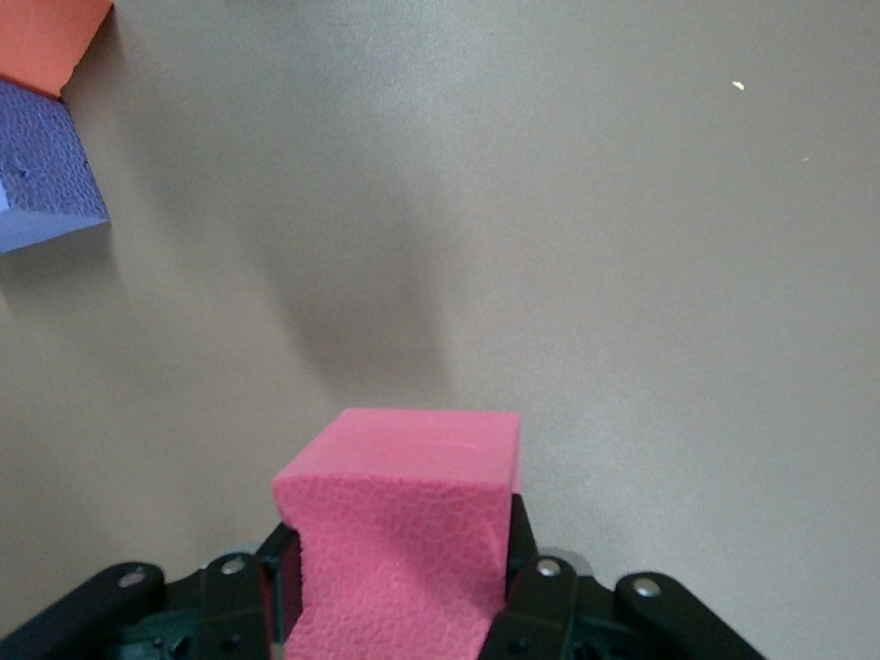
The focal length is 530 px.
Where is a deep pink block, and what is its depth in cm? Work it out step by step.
Position in the image: (395, 498)
Edge pixels: (300, 534), (508, 534)
Apparent span = 508 - 300 = 208 px
Physical span: about 5.1 cm
Distance from the camera = focal length * physical span / apparent span = 530 * 5.1 / 208 = 13.0 cm
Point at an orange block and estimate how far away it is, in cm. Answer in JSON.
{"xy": [47, 35], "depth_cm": 23.8}
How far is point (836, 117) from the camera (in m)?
0.253
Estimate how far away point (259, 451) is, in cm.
28.6
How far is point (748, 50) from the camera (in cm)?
25.0
